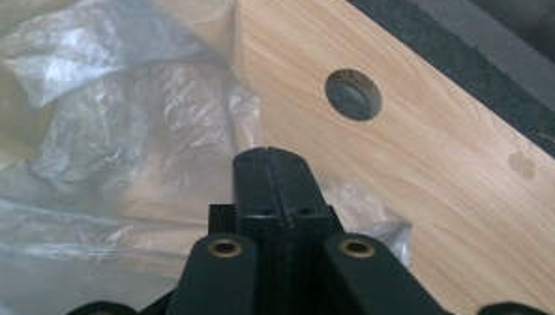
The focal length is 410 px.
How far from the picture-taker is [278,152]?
0.429ft

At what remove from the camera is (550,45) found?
1.497 m

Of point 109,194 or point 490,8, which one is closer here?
point 109,194

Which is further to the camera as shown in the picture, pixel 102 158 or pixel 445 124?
pixel 445 124

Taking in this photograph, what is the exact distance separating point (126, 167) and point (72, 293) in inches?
2.91

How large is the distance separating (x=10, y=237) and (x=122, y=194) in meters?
0.061

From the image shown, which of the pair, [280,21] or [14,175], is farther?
[280,21]

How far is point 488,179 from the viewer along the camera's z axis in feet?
1.138

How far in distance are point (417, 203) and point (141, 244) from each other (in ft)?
0.667

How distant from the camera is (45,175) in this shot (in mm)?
215

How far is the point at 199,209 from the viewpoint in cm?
23.9

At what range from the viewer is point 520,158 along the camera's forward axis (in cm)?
36.7

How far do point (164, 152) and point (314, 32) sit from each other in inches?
7.28

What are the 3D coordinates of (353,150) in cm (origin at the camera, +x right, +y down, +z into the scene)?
(5.6, -0.5, 31.6)

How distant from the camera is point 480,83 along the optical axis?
131.6 cm

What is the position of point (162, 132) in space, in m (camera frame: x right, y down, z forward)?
(-0.070, -0.015, 0.239)

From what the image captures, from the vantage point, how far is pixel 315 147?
1.008ft

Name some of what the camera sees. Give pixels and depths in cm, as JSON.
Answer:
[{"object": "bag", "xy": [19, 119], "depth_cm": 22.2}]
